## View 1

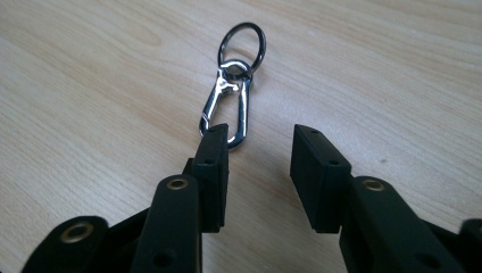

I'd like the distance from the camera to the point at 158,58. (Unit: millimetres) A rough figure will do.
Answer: 140 millimeters
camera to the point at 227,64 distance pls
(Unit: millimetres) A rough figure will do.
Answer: 131 millimeters
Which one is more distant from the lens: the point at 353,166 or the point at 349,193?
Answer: The point at 353,166
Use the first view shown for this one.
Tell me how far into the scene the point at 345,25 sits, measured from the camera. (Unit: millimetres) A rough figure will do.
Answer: 138 millimeters
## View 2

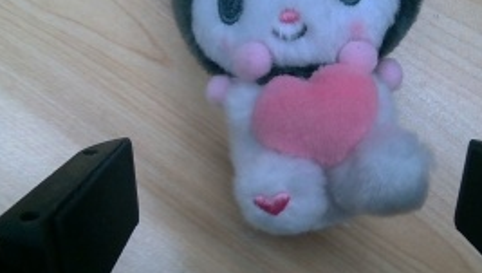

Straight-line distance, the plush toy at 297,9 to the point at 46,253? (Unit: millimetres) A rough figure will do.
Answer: 77 millimeters
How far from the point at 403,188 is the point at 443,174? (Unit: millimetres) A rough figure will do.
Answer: 63 millimeters
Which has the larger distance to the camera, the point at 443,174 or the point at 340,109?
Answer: The point at 443,174
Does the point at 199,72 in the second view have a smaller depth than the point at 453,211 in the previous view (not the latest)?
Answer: No
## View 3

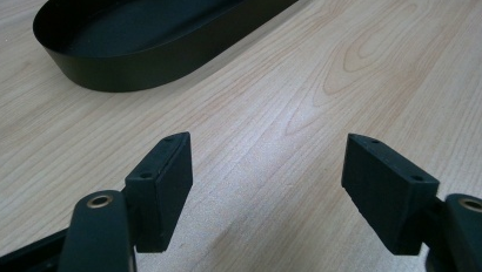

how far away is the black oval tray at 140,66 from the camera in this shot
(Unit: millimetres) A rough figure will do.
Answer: 175 millimeters
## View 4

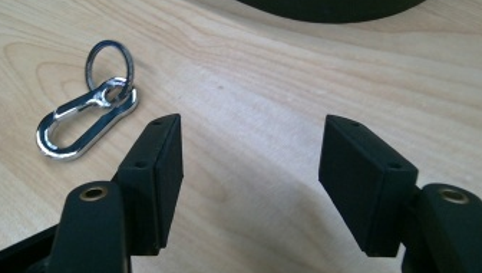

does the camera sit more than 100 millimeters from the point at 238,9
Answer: Yes
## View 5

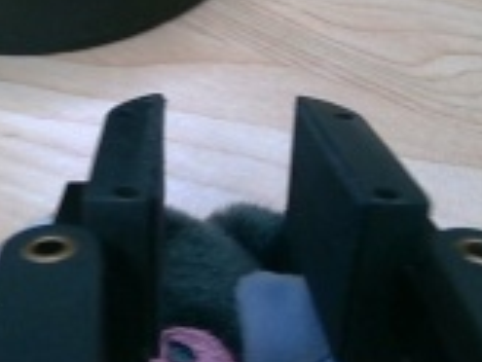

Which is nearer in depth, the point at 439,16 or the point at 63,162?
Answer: The point at 63,162
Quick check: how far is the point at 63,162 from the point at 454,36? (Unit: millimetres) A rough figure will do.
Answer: 117 millimeters
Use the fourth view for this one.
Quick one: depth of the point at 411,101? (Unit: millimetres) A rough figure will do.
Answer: 137 millimeters
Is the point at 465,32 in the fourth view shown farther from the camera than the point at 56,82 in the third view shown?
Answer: No
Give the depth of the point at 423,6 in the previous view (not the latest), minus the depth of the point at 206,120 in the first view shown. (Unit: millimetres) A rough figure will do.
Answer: 36 millimeters
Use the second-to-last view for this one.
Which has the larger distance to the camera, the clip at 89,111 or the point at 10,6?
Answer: The point at 10,6
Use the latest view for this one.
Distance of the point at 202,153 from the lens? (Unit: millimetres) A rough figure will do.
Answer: 164 millimeters
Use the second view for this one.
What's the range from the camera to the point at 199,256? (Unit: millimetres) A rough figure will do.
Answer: 138 millimeters
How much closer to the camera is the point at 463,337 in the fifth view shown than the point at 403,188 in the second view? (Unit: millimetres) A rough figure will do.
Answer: 26 millimeters
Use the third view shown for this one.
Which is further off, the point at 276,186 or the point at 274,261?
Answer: The point at 276,186
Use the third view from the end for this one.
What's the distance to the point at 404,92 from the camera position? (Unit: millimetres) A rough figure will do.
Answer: 170 millimeters
